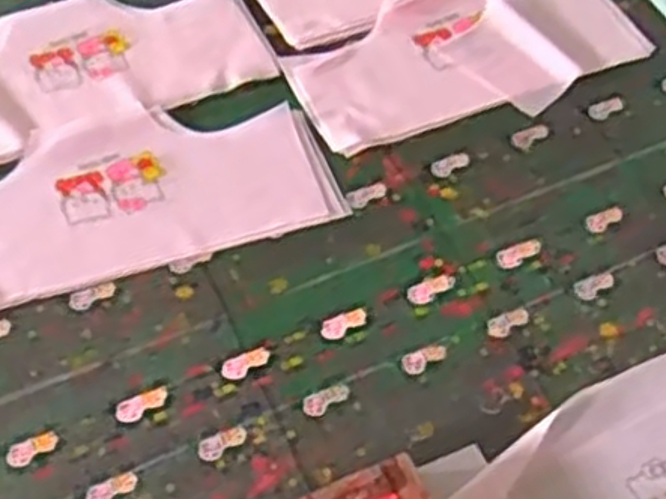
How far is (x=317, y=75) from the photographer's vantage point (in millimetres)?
883

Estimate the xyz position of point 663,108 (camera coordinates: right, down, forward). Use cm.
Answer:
(28.0, -11.8, 85.6)

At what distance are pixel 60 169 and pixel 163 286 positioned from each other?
0.14 m

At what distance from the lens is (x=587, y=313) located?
2.397ft

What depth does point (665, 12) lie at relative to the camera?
937mm

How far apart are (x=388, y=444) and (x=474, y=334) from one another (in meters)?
0.11

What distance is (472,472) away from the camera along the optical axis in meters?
0.65

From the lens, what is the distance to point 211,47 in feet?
2.93

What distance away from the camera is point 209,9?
92.1 centimetres

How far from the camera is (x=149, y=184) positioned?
0.80 metres

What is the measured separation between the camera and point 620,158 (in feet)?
2.72

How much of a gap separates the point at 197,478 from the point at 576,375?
0.27 meters

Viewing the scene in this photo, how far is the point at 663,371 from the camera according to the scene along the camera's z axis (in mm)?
698

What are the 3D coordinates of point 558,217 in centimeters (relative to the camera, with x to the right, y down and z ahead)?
(17.8, -2.5, 79.1)

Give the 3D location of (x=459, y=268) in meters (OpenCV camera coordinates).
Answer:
(0.095, 0.015, 0.751)

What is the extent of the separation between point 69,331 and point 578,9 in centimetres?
54.3

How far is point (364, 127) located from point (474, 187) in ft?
0.35

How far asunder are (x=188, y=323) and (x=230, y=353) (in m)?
0.04
